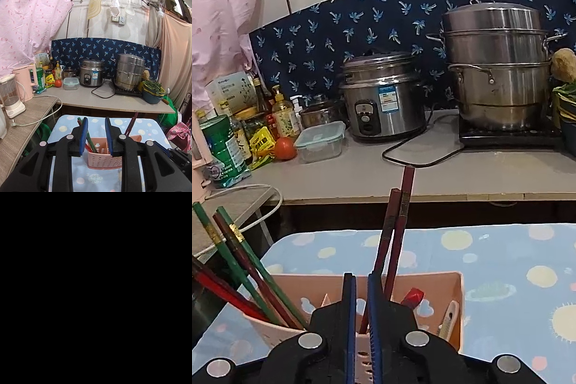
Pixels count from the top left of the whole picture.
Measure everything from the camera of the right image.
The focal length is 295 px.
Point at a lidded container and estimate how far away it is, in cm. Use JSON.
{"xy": [320, 140], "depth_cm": 80.4}
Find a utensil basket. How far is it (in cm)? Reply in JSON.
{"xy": [431, 320], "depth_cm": 25.3}
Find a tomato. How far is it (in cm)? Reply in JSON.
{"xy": [284, 147], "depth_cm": 89.9}
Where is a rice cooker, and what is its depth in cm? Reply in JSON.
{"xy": [382, 100], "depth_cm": 78.0}
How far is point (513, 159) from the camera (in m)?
0.617
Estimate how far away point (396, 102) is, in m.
0.788
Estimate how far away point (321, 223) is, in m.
0.718
